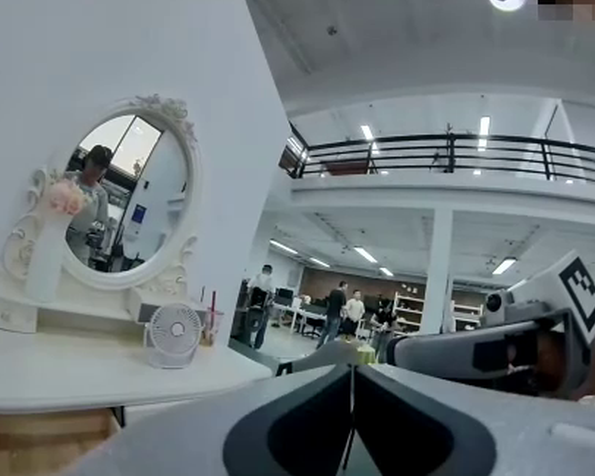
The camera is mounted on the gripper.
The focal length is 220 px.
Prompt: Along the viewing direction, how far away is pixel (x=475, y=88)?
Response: Roughly 2603 millimetres from the viewpoint.

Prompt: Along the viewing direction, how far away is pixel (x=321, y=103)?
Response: Roughly 4412 millimetres from the viewpoint.

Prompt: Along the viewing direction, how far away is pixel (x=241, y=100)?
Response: Roughly 1050 millimetres from the viewpoint.

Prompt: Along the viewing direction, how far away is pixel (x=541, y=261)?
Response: Roughly 2721 millimetres from the viewpoint.

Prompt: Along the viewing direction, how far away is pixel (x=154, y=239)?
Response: Roughly 841 millimetres from the viewpoint.

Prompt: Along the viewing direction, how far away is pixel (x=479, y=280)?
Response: Roughly 3698 millimetres from the viewpoint.

